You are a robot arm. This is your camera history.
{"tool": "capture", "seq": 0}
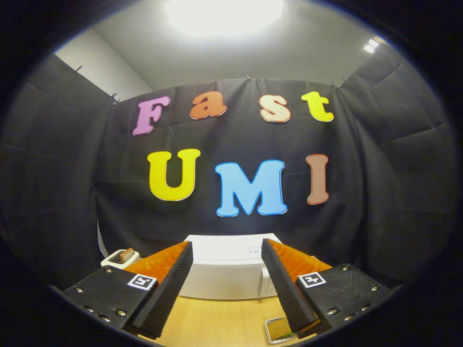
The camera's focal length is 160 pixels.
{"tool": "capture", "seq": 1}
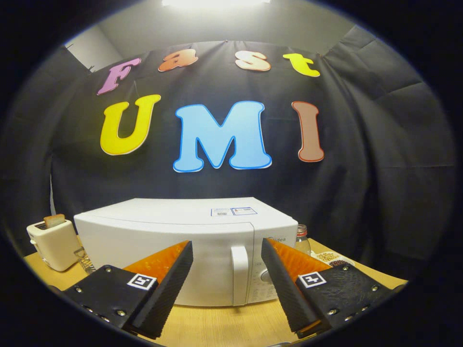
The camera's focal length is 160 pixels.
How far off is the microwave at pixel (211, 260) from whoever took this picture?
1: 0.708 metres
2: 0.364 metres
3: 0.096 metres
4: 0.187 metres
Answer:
4
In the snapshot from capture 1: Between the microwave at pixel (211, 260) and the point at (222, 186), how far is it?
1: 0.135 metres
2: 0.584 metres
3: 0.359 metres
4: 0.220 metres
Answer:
3
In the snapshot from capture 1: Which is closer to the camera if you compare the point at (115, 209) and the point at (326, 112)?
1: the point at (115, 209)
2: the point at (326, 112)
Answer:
1
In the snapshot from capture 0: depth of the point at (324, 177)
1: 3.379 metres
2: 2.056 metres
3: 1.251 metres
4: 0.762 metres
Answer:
4
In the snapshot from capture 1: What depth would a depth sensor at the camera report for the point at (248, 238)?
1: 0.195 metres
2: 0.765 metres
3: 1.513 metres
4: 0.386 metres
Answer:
1
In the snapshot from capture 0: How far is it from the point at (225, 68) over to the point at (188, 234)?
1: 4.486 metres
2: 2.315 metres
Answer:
2
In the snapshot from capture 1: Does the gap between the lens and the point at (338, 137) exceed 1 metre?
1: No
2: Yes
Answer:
1
